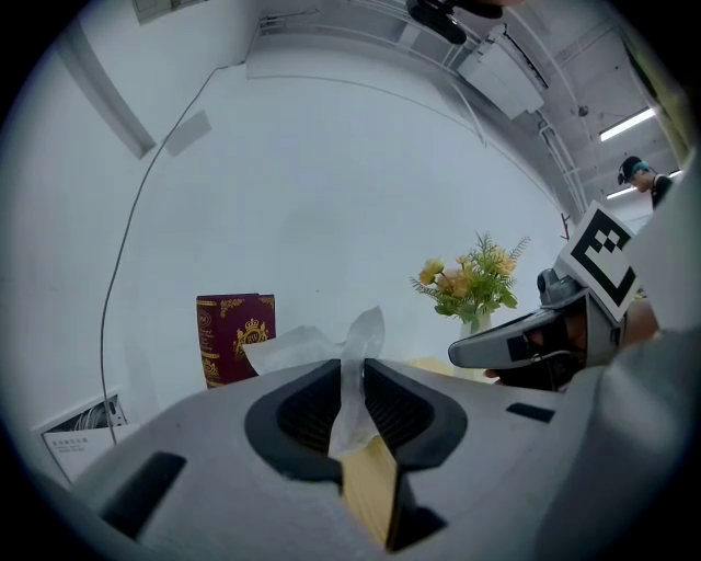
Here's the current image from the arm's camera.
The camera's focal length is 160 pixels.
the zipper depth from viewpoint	not found
